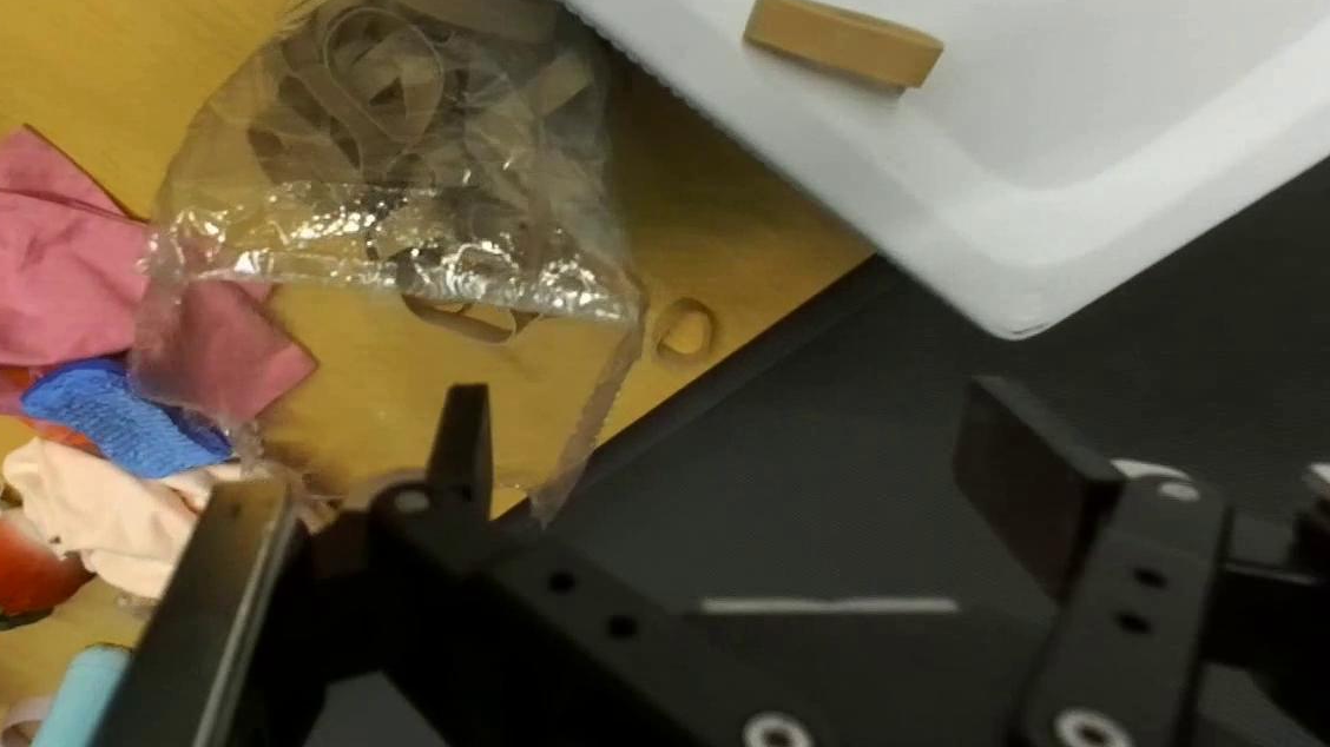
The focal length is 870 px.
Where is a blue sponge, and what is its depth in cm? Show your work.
Location: (147, 436)
Edges: (47, 373), (207, 464)
Apparent size = sqrt((207 - 47)^2 + (464 - 373)^2) = 184 px
Actual size: about 10.8 cm
Distance = focal length * actual size / apparent size = 870 * 10.8 / 184 = 51.1 cm
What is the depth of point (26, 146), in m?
0.476
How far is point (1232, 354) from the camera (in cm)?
37.4
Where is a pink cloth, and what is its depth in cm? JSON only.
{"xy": [38, 283], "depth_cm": 49.4}
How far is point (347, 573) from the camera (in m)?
0.108
